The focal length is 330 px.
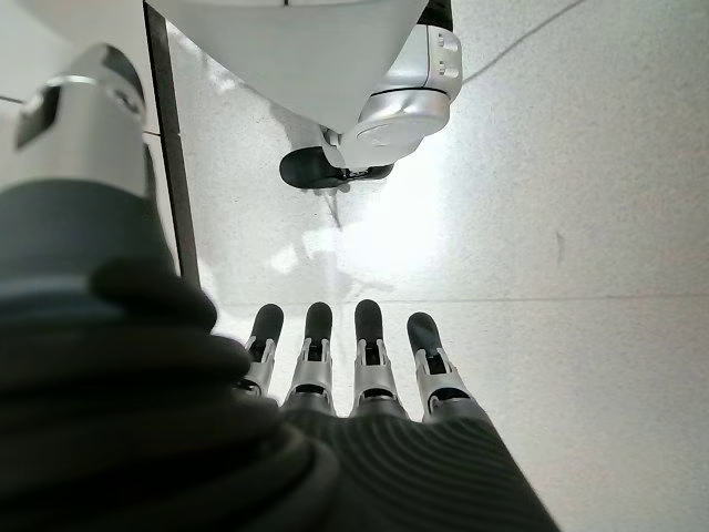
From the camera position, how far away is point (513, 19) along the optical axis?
0.496m

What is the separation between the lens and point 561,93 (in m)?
0.514

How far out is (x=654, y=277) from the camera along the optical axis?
56.6cm

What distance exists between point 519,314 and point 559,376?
0.149m

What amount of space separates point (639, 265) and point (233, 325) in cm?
72.9

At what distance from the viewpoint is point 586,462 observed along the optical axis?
0.651 meters

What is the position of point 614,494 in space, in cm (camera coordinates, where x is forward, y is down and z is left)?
(66.4, 46.3, -59.1)

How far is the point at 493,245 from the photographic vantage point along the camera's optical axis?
57.2cm

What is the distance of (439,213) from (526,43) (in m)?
0.282

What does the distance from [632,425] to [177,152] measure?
979 millimetres

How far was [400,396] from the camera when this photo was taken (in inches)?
25.57

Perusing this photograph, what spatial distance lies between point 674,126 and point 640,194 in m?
0.114

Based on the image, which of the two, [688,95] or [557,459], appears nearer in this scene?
[688,95]

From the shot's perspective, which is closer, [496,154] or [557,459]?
[496,154]

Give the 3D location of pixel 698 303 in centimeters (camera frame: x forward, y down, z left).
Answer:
(57.1, 5.9, -66.0)

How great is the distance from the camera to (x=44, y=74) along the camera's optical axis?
29.9 centimetres

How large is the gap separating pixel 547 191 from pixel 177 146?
621 mm

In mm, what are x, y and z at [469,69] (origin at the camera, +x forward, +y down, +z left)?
(515, -313, -222)

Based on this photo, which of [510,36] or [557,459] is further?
[557,459]

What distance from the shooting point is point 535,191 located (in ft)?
1.799

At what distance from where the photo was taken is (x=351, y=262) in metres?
0.592
